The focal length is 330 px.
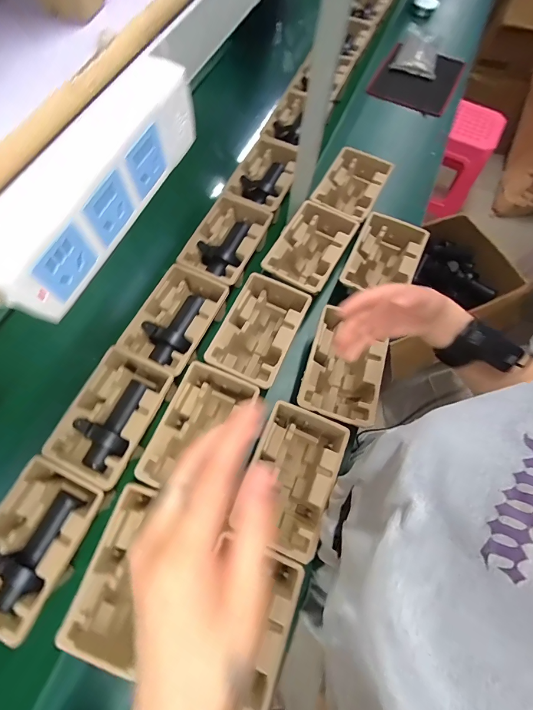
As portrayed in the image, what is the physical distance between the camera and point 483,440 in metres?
0.262

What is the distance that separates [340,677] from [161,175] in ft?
1.455

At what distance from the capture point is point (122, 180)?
184 millimetres

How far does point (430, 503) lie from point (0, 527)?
0.653 m

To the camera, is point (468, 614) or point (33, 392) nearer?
point (468, 614)

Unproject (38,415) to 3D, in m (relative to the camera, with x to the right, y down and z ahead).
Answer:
(-0.998, 0.256, 1.402)

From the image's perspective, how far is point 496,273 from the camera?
4.267 ft

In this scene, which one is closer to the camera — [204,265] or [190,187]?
[204,265]

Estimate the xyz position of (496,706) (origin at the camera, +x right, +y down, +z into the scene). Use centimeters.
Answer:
(11.4, 17.5, 17.8)

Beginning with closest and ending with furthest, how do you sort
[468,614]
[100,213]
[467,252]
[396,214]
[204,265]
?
[100,213] → [468,614] → [204,265] → [467,252] → [396,214]

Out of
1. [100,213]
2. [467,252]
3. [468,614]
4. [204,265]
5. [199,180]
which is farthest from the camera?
[199,180]

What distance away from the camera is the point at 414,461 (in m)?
0.302

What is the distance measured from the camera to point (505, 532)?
0.208 m

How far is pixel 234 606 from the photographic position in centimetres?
15.7

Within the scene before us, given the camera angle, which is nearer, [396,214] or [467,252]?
[467,252]

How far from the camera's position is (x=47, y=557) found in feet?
1.704

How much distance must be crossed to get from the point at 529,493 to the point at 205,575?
200 mm

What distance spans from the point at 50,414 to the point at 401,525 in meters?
1.559

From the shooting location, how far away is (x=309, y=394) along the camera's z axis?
2.113 ft

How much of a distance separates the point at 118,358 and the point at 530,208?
2.103m

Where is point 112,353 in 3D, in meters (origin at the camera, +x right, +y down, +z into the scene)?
(-0.304, -0.006, 0.630)

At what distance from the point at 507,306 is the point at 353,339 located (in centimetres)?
121.8

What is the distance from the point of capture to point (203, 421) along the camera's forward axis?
2.216ft
